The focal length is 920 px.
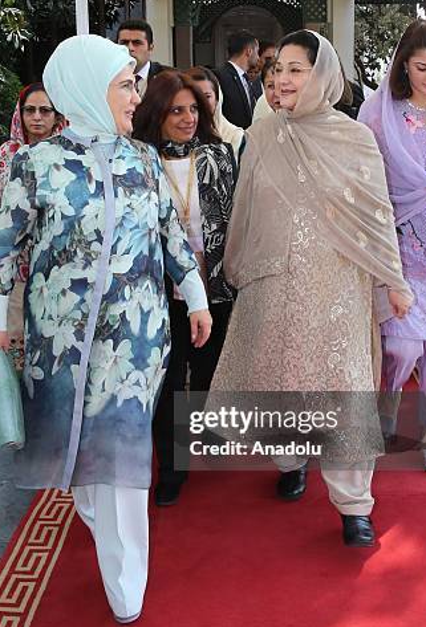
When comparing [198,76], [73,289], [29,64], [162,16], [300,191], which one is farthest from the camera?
[29,64]

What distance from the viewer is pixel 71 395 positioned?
271 cm

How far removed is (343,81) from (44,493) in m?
2.06

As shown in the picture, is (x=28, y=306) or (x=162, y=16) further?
(x=162, y=16)

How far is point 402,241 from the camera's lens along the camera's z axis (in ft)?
12.4

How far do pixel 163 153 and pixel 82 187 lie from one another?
3.56ft

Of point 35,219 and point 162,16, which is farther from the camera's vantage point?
point 162,16

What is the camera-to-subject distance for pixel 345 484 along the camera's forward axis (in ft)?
11.0

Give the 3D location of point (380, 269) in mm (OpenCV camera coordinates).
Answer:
(608, -159, 3320)

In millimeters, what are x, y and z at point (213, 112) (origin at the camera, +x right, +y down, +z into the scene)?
(0, -832, 3765)

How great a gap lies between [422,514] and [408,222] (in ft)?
3.84

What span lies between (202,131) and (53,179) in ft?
4.01

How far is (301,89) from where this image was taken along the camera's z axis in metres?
3.20

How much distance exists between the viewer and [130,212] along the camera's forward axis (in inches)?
105

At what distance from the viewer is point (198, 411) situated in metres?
4.02

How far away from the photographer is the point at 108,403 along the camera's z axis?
271 centimetres

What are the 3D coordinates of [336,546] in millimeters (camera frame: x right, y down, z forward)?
(443, 838, 3300)

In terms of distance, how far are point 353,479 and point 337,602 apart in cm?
54

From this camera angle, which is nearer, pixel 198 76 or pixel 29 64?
pixel 198 76

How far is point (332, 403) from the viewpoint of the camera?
3.37m

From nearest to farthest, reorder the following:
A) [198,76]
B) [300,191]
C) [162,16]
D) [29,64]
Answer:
[300,191] < [198,76] < [162,16] < [29,64]

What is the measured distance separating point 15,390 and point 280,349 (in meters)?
1.07

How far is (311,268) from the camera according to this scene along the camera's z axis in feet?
10.9
